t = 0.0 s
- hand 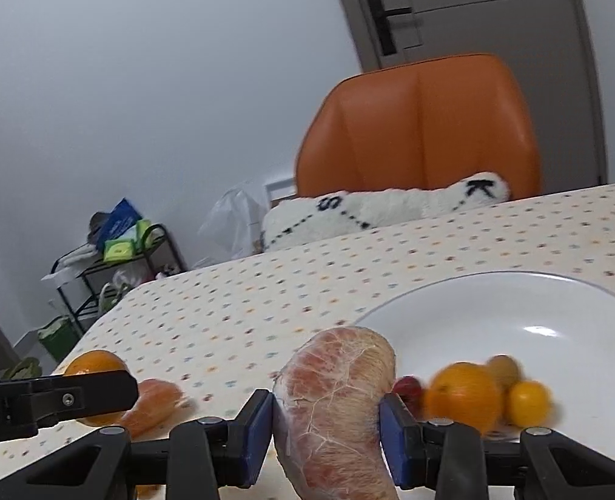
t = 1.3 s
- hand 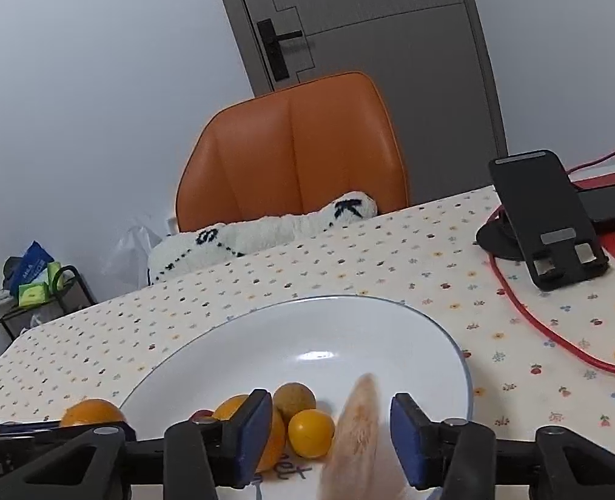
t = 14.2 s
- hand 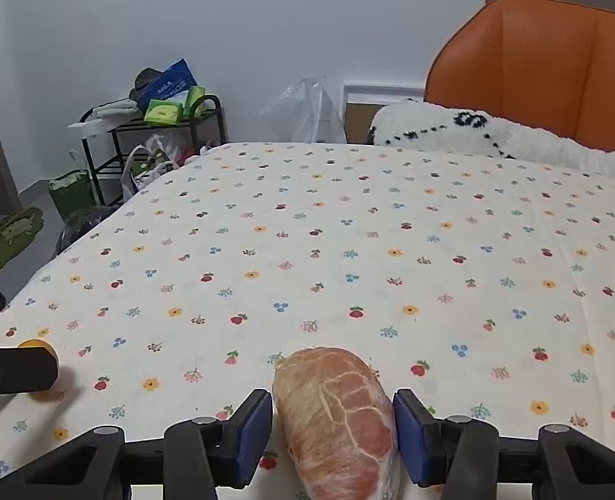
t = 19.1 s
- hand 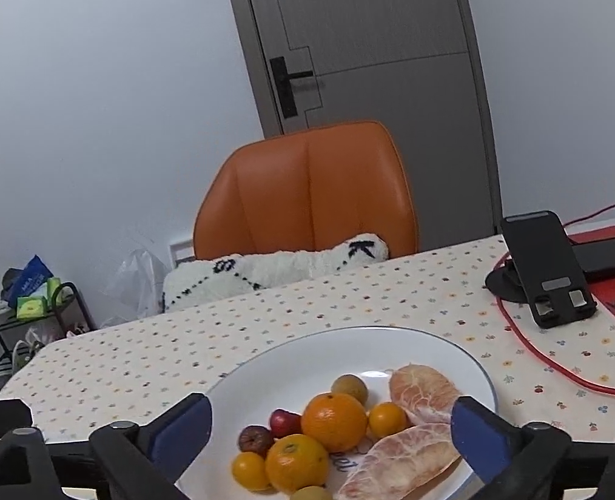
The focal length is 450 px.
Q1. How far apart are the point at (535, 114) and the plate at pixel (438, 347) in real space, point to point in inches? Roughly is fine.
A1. 51 inches

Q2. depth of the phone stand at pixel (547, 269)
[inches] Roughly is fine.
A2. 15 inches

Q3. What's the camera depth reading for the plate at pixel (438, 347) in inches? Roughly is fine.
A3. 12 inches

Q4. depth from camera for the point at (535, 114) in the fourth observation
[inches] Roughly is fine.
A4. 51 inches

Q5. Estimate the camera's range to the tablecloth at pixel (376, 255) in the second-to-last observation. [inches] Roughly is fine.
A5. 10 inches

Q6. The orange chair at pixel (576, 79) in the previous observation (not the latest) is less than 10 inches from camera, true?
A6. no

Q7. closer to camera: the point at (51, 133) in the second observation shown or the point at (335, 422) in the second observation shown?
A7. the point at (335, 422) in the second observation shown

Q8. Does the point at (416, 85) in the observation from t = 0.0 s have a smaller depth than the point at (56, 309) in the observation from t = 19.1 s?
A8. yes

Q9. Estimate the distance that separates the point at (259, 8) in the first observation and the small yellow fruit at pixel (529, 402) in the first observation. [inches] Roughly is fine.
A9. 67 inches

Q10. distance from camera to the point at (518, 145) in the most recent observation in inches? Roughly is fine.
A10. 59 inches

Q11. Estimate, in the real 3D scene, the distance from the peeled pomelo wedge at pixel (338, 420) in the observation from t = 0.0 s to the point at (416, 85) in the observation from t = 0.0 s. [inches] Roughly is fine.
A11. 31 inches

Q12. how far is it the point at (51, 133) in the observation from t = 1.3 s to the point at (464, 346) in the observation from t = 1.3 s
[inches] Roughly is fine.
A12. 75 inches

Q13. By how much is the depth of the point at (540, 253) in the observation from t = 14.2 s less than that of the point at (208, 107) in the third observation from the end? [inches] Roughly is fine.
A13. 55 inches

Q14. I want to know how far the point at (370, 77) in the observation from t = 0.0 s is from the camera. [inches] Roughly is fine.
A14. 34 inches

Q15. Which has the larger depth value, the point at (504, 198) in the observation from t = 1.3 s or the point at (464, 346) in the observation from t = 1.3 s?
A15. the point at (504, 198) in the observation from t = 1.3 s

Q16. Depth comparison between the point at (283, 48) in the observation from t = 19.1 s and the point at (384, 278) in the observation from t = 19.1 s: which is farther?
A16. the point at (283, 48) in the observation from t = 19.1 s

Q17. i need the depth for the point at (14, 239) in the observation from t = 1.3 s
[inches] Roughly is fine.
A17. 72 inches

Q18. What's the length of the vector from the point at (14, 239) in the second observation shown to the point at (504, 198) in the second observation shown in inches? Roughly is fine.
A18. 84 inches

